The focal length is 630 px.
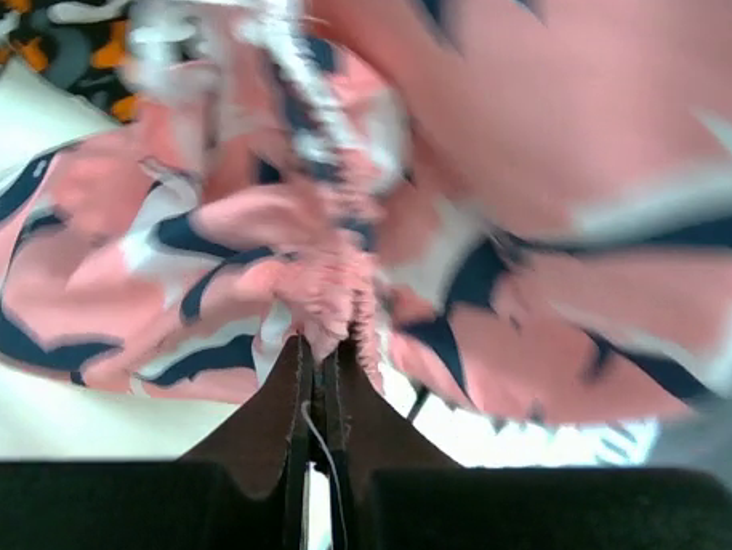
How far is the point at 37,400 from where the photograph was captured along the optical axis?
0.393 meters

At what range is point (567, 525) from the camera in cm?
3.3

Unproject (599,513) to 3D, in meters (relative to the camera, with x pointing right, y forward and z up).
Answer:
(0.012, 0.033, -0.013)

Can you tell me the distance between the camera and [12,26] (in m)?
0.430

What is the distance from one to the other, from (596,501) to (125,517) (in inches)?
1.10

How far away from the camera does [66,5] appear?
0.397 meters

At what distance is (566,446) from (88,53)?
1.392ft

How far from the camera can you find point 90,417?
39.1cm

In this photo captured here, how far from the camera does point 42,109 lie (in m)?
0.455

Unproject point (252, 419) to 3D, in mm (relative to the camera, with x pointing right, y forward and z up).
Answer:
(-17, 94, -22)

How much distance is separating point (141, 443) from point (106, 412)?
3.1 centimetres

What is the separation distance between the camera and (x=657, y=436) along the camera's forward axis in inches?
15.41

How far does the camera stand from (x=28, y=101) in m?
0.457

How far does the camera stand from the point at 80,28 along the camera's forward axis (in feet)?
1.385

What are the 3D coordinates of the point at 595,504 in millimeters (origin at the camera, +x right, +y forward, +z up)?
(12, 34, -12)
